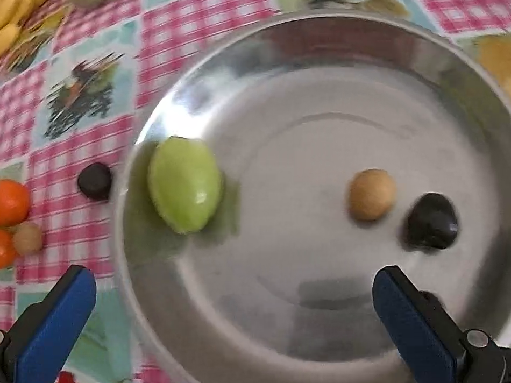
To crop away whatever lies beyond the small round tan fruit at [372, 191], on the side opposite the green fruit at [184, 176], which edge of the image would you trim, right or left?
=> Right.
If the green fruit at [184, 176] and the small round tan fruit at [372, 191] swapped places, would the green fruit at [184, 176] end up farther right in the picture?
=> Yes.
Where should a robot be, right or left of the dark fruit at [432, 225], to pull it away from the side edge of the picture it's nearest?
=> Left.
